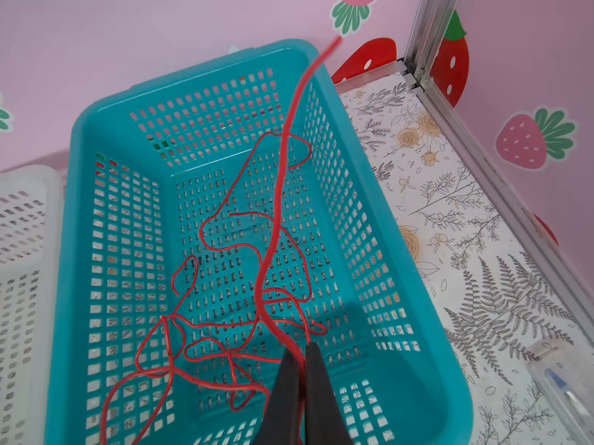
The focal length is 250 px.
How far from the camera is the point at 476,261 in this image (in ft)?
0.873

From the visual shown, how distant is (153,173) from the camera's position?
12.73 inches

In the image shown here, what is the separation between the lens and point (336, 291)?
0.898 feet

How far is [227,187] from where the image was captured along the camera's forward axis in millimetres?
331

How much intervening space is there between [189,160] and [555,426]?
1.497 feet

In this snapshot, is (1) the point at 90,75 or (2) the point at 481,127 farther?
(2) the point at 481,127

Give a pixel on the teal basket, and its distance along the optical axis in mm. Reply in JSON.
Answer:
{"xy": [78, 127], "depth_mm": 255}

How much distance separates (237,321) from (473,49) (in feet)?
1.410

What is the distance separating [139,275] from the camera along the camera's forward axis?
26.0cm

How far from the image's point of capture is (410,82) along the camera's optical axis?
380mm

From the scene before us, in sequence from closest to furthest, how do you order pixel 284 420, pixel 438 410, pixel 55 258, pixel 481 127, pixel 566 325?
pixel 284 420
pixel 438 410
pixel 55 258
pixel 566 325
pixel 481 127

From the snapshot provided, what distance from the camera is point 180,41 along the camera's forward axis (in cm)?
27.8

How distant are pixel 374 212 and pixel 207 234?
0.211 m

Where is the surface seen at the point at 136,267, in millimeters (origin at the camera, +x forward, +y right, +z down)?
(257, -162, 43)

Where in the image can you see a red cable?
[276,215]

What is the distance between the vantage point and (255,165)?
0.337m

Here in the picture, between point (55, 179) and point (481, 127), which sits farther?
point (481, 127)

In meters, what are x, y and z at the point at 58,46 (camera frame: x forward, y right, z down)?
(0.249, -0.236, -0.164)

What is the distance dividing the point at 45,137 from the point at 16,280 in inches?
6.80
